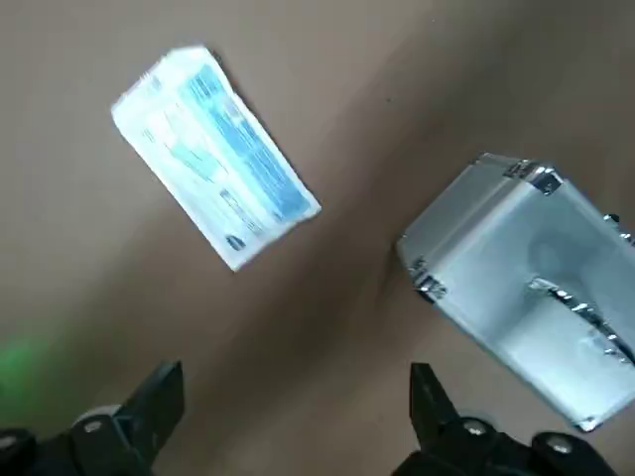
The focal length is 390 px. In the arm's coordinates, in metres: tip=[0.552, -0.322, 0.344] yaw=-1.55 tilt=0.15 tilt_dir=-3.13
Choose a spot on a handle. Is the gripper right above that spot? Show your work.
Handle: at (548, 287)
Where the gripper would land: (317, 209)
Gap right in the picture ≈ 0.205 m
Gap up in the picture ≈ -0.038 m
Picture right, in the arm's axes = (cos(yaw), sin(yaw)) = (cos(-1.55), sin(-1.55)) = (0.021, -1.000)
Picture up, in the arm's axes = (-sin(yaw), cos(yaw)) = (1.000, 0.021)
Move = gap right · picture right + gap up · picture up = 0.205 · (0.021, -1.000) + (-0.038) · (1.000, 0.021) = (-0.034, -0.206) m
New position = tip + move = (0.552, -0.322) + (-0.034, -0.206) = (0.518, -0.528) m
Distance to move = √((-0.034)² + (-0.206)²) = 0.209 m
Lined up (within 0.02 m)? 0.209 ≥ 0.02, so no
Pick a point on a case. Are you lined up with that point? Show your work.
Case: at (512, 253)
Where the gripper would land: (317, 209)
Gap right in the picture ≈ 0.175 m
Gap up in the picture ≈ -0.011 m
Picture right, in the arm's axes = (cos(yaw), sin(yaw)) = (cos(-1.55), sin(-1.55)) = (0.021, -1.000)
Picture up, in the arm's axes = (-sin(yaw), cos(yaw)) = (1.000, 0.021)
Move = gap right · picture right + gap up · picture up = 0.175 · (0.021, -1.000) + (-0.011) · (1.000, 0.021) = (-0.007, -0.175) m
New position = tip + move = (0.552, -0.322) + (-0.007, -0.175) = (0.545, -0.497) m
Distance to move = √((-0.007)² + (-0.175)²) = 0.175 m
Lined up (within 0.02 m)? 0.175 ≥ 0.02, so no
